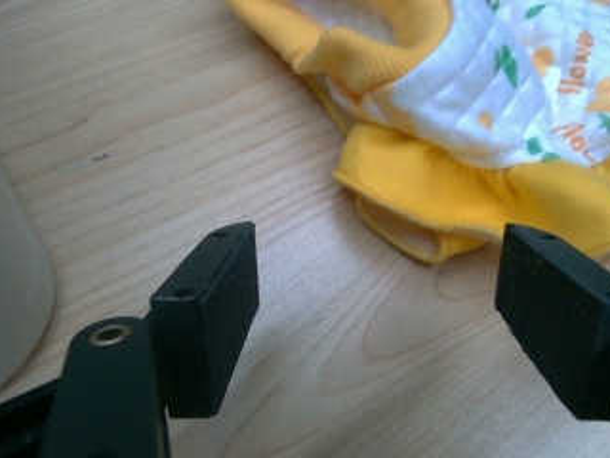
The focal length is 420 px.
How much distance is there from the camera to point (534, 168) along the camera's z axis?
11.6 centimetres

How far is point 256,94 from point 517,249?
0.12m

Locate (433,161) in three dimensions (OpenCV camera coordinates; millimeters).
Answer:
(41, -22, 129)

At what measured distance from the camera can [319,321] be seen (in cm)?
12.0

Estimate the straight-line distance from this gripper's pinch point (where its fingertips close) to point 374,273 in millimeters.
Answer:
17

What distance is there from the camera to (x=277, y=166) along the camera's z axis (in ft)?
0.49

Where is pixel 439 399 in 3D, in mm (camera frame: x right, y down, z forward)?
(36, 46, 109)

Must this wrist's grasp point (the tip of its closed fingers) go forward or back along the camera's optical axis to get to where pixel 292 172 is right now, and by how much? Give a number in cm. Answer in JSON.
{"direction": "forward", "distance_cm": 3.5}

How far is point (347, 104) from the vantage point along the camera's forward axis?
0.458 ft

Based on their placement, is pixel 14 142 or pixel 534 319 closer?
pixel 534 319

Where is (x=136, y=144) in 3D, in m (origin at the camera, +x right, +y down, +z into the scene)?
(-0.060, -0.030, 0.154)

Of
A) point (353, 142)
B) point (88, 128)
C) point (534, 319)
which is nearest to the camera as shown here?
point (534, 319)

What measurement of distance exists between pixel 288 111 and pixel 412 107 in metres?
0.06

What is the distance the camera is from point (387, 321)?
120 mm

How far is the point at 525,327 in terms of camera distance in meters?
0.08

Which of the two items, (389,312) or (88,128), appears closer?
(389,312)

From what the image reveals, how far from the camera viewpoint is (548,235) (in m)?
0.08

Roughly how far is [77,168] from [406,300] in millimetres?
119

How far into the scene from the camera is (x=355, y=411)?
107 mm

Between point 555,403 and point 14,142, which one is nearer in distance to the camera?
point 555,403

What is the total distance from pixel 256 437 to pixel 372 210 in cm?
7.3

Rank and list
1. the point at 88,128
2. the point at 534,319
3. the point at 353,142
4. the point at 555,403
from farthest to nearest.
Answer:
the point at 88,128 → the point at 353,142 → the point at 555,403 → the point at 534,319

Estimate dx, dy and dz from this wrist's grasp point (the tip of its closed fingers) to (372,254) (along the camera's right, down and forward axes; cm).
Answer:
(0.3, 0.1, 1.9)

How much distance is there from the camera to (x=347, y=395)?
0.11 meters

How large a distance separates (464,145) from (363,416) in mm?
82

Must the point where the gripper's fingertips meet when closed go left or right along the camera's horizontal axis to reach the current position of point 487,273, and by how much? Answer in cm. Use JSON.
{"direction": "right", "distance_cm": 3.9}

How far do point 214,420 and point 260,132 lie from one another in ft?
0.32
